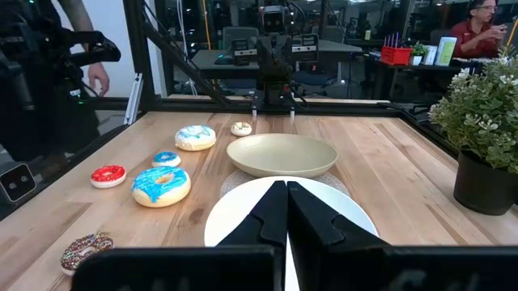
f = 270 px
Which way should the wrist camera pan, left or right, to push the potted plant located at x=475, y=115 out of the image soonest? left
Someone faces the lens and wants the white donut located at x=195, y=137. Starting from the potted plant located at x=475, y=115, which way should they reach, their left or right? right
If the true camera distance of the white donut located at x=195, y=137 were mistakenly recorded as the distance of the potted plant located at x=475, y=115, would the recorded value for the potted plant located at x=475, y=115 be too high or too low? too high
